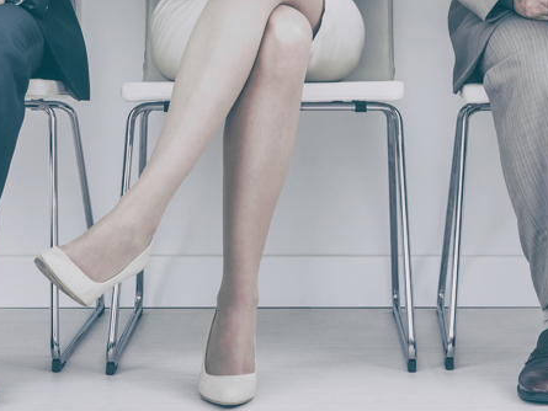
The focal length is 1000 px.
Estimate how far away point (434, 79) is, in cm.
227.1
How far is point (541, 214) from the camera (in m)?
1.58
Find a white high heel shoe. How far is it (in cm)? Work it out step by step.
Location: (80, 279)
Endpoints: (37, 267), (145, 267)
Span in pixels = 145 - 37 = 108 px
True span ~ 14.2 cm
Depth = focal length * true span / span in pixels = 1000 * 14.2 / 108 = 131.5 cm
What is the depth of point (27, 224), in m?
2.24
